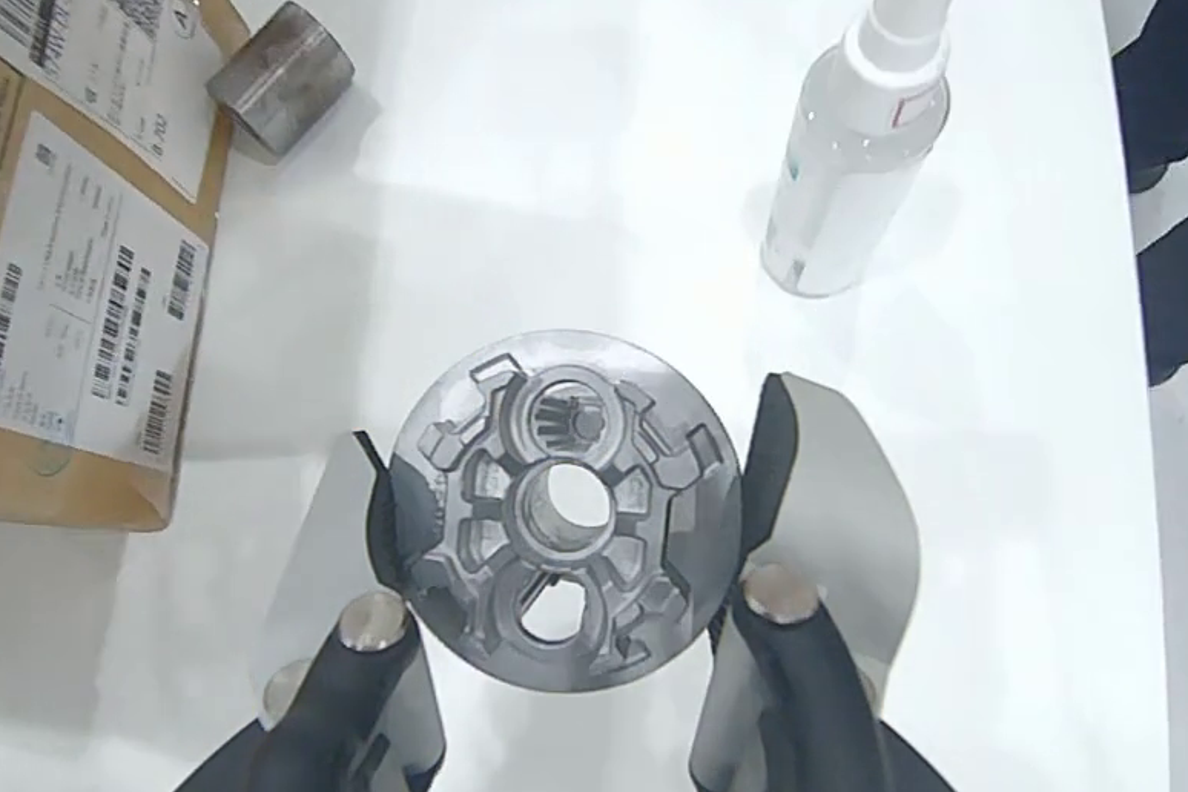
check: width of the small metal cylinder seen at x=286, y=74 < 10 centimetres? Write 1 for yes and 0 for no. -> 1
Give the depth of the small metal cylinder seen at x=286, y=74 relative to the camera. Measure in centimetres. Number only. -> 28.8
